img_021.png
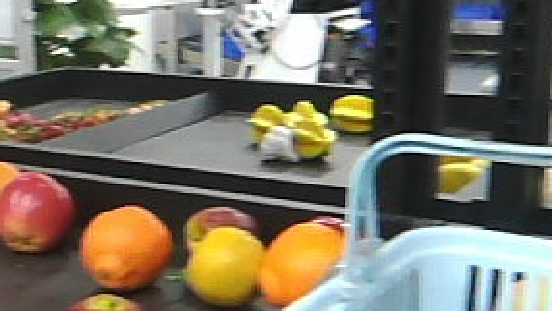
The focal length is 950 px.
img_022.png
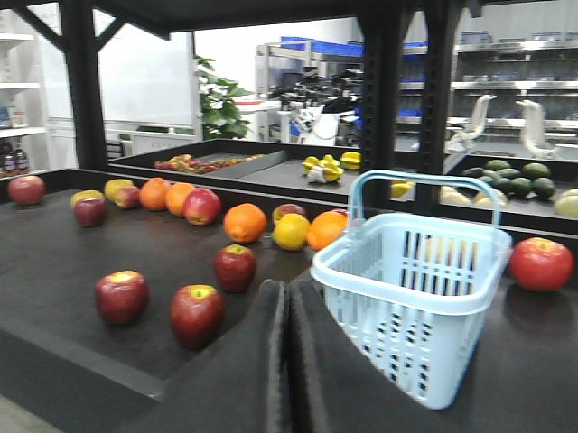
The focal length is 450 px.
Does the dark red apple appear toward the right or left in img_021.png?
left

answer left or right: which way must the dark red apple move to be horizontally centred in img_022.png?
right

